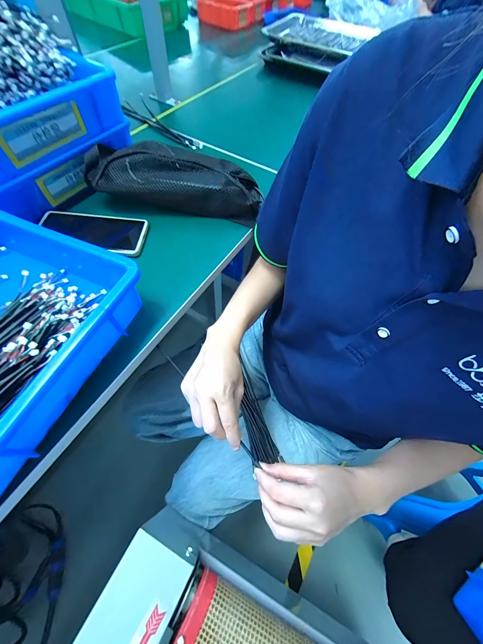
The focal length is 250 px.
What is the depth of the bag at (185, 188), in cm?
43.5
